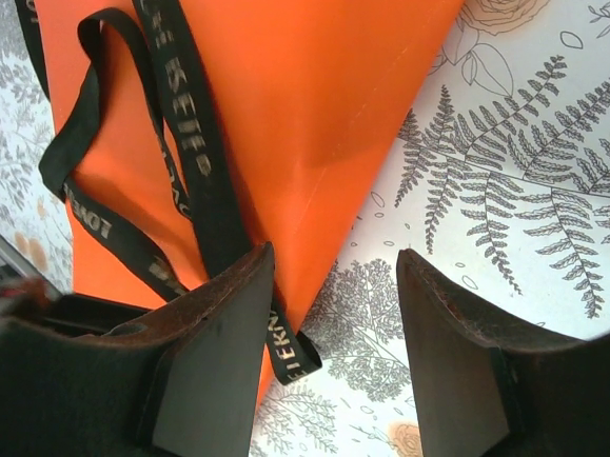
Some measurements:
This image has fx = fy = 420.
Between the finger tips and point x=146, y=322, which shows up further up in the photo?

the finger tips

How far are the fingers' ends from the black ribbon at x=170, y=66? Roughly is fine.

roughly 12cm

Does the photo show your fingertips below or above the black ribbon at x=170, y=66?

below

